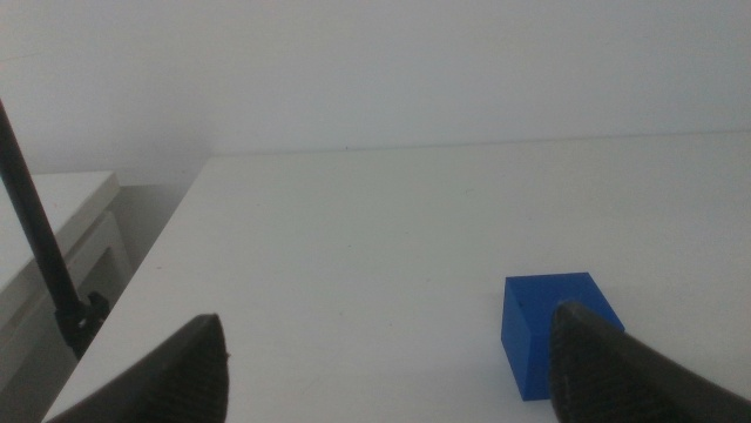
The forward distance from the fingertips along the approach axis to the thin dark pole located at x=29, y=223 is 30.1cm.
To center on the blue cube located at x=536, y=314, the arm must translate right.
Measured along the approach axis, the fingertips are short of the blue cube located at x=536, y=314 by 14.8cm.
